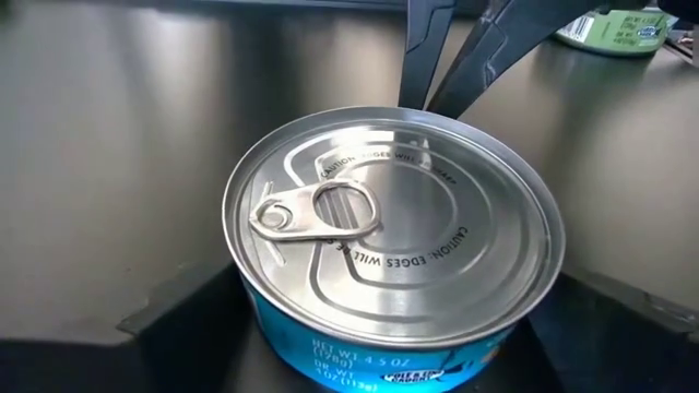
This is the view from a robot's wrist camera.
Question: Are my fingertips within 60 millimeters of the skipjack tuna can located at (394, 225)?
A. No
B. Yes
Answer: B. Yes

